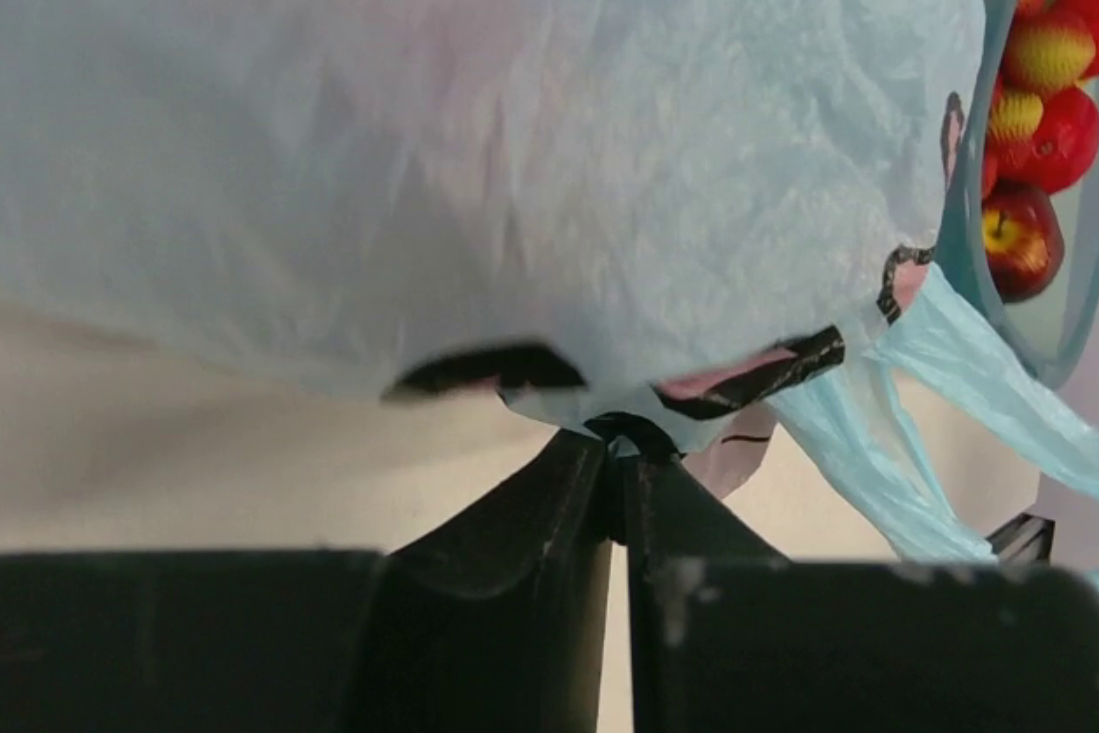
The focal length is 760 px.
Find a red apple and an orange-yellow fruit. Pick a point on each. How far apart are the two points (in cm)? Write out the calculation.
Red apple: at (1022, 230), depth ~ 40.0 cm
Orange-yellow fruit: at (1049, 46), depth ~ 32.0 cm
Offset in the image plane ~ 7.3 cm
Depth offset = 40.0 - 32.0 = 8.0 cm
Distance = sqrt(offset in the image plane**2 + depth offset**2) = sqrt(7.3**2 + 8.0**2) = 10.8 cm
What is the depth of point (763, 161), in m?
0.123
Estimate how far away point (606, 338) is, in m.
0.120
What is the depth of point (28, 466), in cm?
15.3
